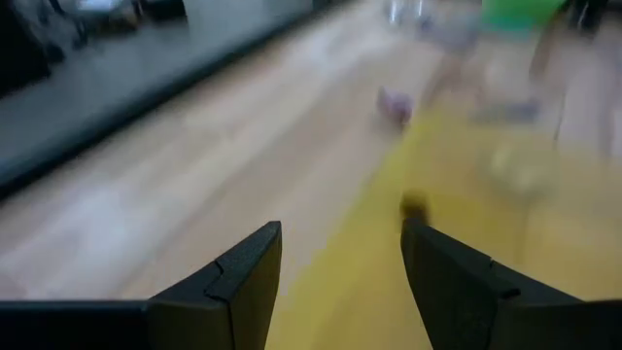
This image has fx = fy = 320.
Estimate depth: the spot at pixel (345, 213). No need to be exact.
Close to 24 cm.
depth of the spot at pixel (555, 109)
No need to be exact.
Somewhere near 33 cm.
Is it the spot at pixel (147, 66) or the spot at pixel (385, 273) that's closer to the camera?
It looks like the spot at pixel (385, 273) is nearer.
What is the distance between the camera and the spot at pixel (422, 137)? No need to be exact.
Depth: 30 cm.
